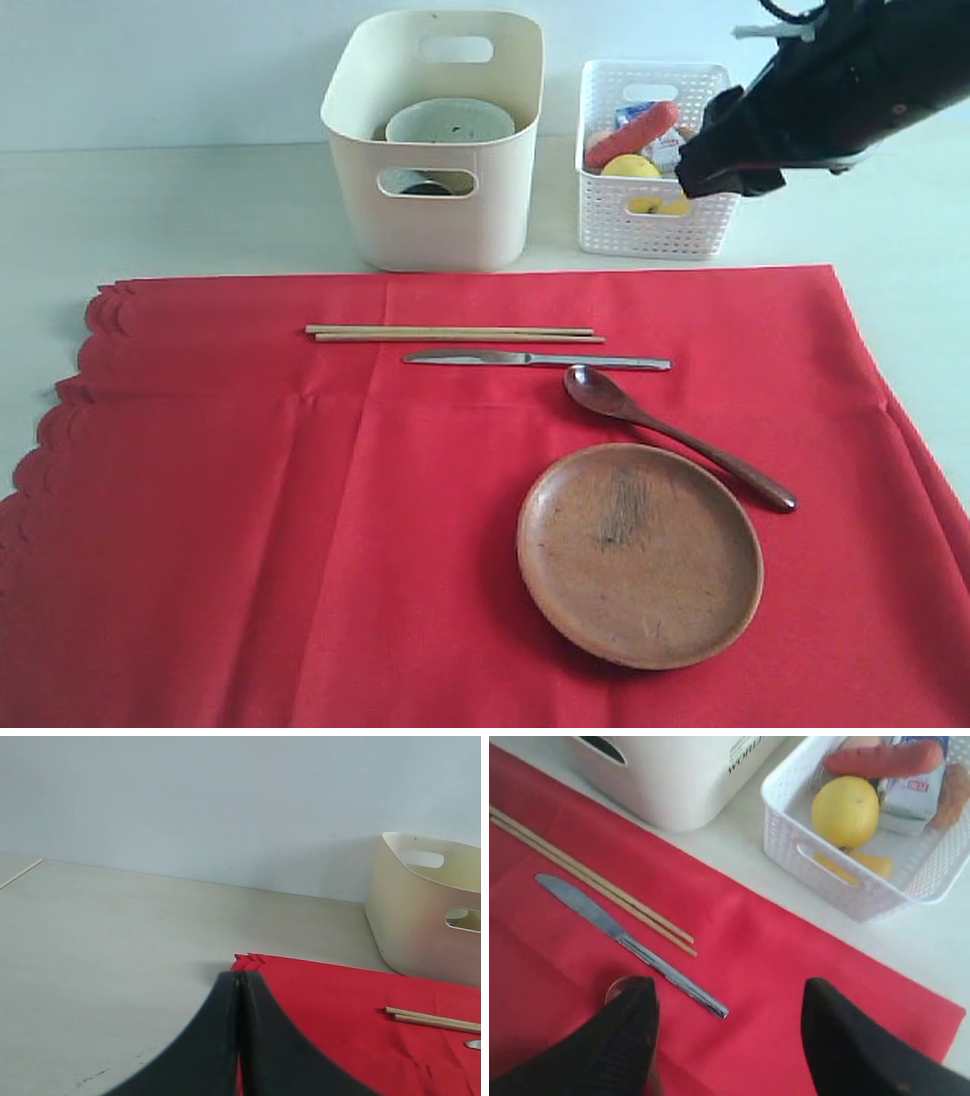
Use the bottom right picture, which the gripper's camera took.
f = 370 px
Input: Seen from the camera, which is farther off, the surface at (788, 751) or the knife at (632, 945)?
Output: The surface at (788, 751), I'd say.
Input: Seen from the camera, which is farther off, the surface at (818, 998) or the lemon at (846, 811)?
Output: The lemon at (846, 811), I'd say.
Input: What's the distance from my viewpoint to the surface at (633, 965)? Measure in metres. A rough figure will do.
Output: Estimated at 0.31m.
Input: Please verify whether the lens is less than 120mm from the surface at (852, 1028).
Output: Yes.
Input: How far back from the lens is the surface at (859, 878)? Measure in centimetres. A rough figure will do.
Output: Somewhere near 26cm.
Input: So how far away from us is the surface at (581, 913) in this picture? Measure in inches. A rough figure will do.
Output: The depth is 13in.
